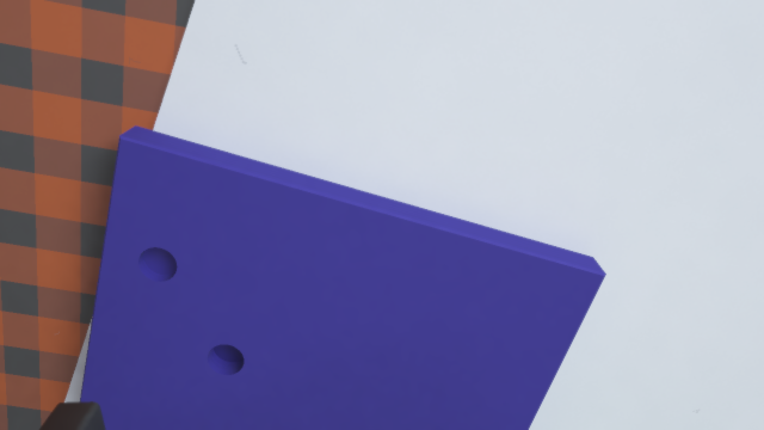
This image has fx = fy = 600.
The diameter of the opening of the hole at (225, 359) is 0.4 inches.
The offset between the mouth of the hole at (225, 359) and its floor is 0.2 inches.
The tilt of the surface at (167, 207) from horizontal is 0°.
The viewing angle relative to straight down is 22°.
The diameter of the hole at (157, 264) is 0.4 inches.
